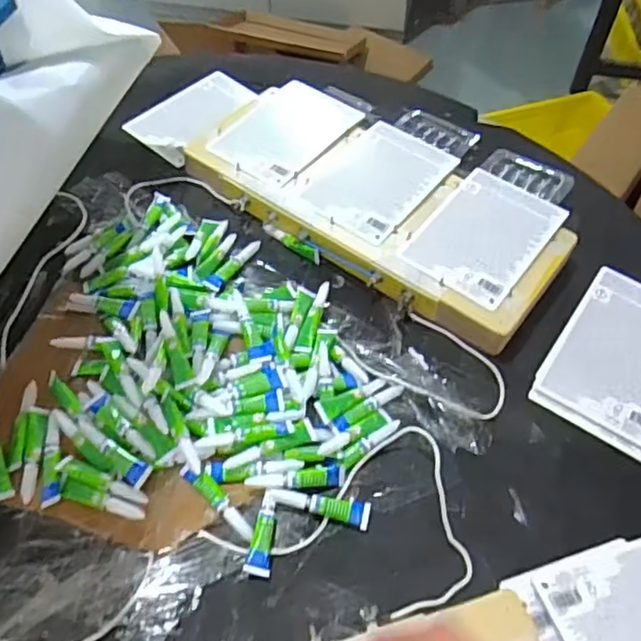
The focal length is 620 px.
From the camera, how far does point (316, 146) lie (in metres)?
0.73

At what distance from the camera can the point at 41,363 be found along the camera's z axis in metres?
0.58

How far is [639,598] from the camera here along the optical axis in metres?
0.46

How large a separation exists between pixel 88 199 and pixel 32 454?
320 millimetres

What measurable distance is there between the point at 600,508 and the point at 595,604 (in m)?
0.09

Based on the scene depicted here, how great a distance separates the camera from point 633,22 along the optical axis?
84.77 inches

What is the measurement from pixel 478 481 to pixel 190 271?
0.35 metres

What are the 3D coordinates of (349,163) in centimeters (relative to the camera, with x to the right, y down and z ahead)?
(3.4, -18.0, 70.9)

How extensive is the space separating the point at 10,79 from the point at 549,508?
58.7 cm

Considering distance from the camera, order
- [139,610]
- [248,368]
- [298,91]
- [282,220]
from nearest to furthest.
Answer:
[139,610] < [248,368] < [282,220] < [298,91]

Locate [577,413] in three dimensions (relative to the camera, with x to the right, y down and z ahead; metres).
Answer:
(0.237, 0.086, 0.572)

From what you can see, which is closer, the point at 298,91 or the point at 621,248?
the point at 621,248

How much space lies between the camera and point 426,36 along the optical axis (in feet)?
8.13

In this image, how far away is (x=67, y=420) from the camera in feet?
1.77

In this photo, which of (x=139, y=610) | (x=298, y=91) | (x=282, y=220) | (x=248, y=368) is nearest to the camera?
(x=139, y=610)

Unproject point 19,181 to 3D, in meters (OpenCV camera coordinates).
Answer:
(-0.240, -0.111, 0.494)

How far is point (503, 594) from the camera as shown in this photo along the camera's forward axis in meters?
0.45

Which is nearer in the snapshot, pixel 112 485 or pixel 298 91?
pixel 112 485

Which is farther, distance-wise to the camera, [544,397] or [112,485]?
[544,397]

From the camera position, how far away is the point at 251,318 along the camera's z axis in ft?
1.95

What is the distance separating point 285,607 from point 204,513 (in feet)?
0.32

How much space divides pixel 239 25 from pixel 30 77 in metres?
1.95

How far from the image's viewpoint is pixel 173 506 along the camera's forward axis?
506 mm
